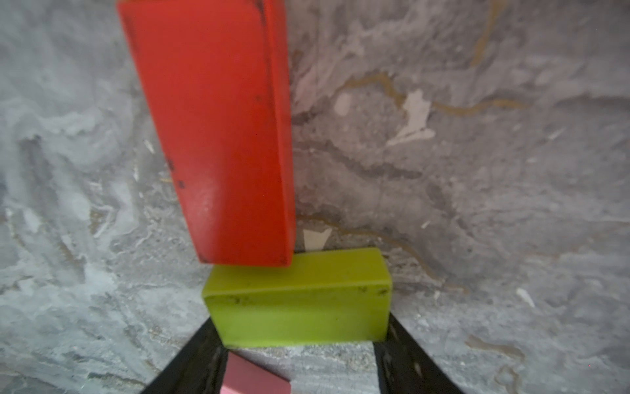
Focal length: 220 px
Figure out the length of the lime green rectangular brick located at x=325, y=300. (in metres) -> Roughly 0.060 m at its longest.
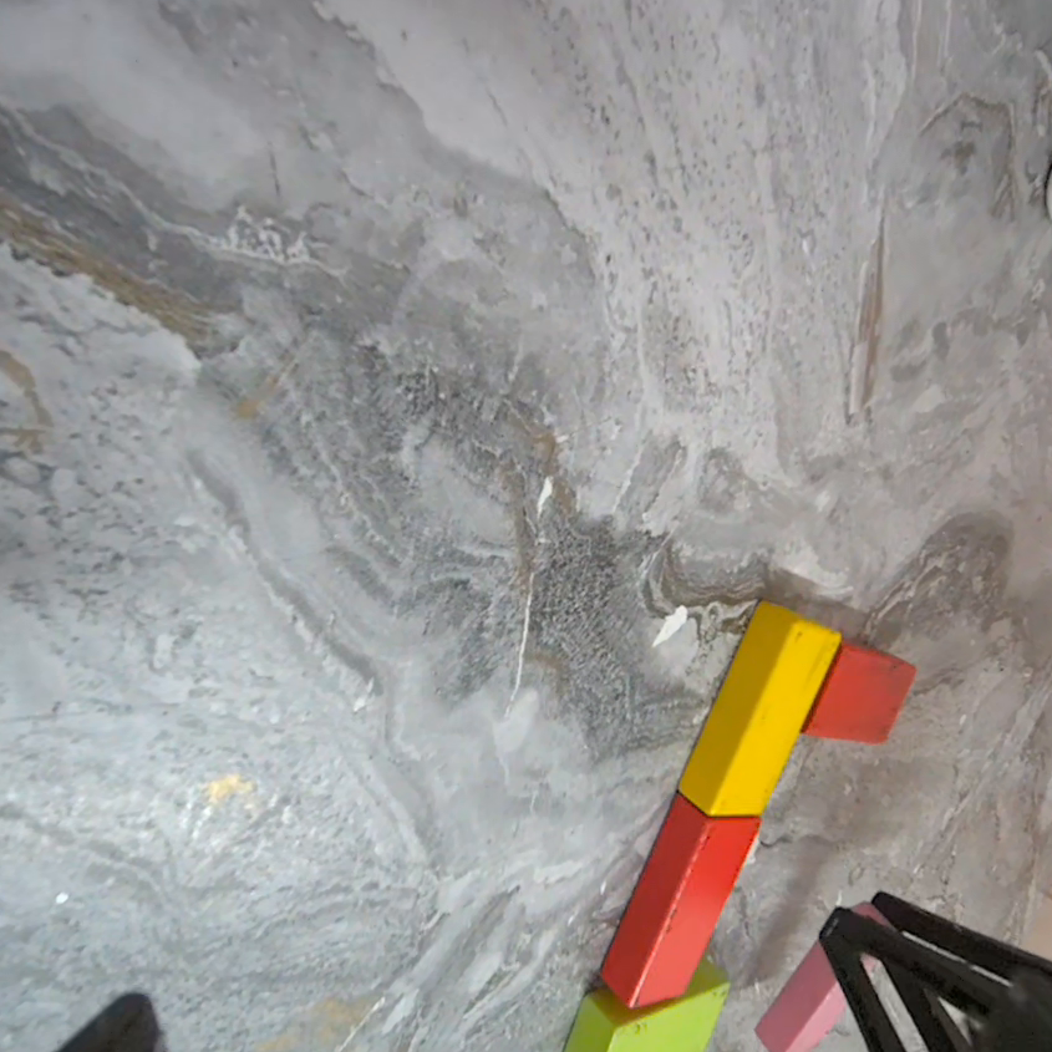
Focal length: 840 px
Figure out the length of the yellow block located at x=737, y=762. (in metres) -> Roughly 0.059 m at its longest.
